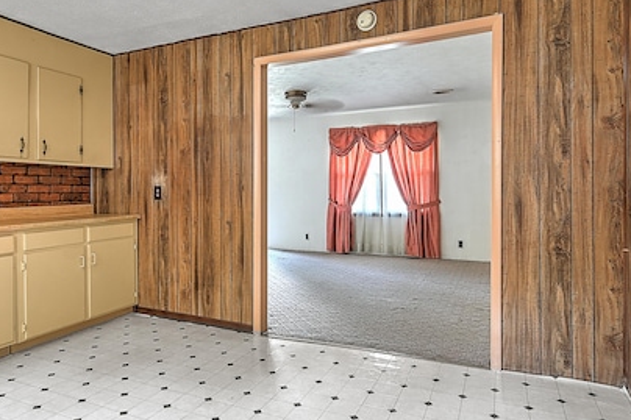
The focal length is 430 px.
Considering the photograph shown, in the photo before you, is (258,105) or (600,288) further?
(258,105)

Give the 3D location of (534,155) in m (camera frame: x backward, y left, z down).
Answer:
(-2.77, -1.33, -0.34)

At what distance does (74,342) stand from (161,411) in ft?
4.77

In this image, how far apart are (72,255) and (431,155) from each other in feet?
18.5

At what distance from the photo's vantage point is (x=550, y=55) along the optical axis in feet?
8.84

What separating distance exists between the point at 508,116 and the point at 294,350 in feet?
7.11

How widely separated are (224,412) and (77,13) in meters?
2.96

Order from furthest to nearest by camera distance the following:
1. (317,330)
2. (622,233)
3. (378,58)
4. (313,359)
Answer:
1. (378,58)
2. (317,330)
3. (313,359)
4. (622,233)

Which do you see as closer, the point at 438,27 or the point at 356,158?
the point at 438,27

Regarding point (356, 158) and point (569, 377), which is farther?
point (356, 158)

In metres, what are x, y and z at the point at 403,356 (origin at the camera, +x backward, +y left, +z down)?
(-3.15, -0.60, 1.02)

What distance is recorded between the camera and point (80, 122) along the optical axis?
382 cm

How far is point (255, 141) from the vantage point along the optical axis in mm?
3545

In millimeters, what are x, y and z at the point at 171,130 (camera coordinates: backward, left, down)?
(-3869, 1339, -737)

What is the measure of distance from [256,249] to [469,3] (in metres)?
2.35

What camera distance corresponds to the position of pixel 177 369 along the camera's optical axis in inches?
112

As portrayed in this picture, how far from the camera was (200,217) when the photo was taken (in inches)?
149

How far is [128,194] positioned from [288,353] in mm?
2247

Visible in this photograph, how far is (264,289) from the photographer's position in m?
3.64

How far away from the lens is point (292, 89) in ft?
18.5

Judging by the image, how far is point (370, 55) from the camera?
4462 millimetres

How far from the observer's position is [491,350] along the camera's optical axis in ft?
9.77

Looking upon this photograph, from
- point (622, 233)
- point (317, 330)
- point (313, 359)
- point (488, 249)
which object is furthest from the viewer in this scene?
point (488, 249)
